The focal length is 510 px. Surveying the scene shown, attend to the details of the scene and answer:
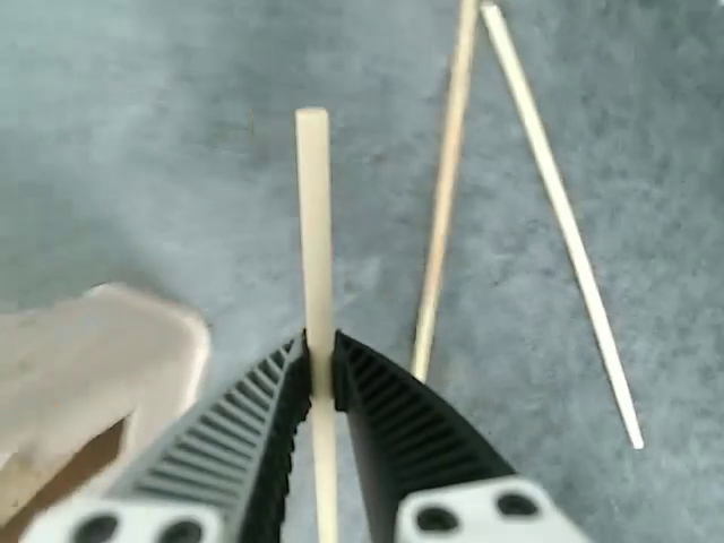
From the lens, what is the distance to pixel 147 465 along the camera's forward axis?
3.35 inches

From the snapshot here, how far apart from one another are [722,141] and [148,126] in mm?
212

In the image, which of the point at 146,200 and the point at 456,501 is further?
the point at 146,200

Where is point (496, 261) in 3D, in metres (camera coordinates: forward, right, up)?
(0.202, 0.057, 0.002)

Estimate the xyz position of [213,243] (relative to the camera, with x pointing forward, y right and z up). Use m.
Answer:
(0.211, -0.057, 0.009)

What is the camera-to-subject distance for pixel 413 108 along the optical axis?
189 millimetres

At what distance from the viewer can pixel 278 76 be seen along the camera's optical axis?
0.624 feet

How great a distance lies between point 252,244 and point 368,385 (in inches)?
4.51

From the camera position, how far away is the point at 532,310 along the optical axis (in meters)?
0.21

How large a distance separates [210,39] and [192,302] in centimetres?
10.5

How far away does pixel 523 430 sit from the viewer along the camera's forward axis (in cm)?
22.1

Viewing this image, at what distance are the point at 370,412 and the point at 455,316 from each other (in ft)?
0.38

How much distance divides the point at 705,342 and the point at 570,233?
7.0 centimetres

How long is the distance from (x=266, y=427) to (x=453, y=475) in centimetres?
3.4

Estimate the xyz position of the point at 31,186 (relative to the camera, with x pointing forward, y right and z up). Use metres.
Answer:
(0.213, -0.133, 0.033)

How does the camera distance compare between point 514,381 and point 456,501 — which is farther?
point 514,381

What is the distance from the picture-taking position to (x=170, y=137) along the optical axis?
201mm

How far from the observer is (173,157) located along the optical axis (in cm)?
20.3

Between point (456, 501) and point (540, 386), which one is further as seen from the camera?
point (540, 386)

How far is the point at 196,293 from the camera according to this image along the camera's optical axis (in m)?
0.22

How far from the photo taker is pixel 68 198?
213mm
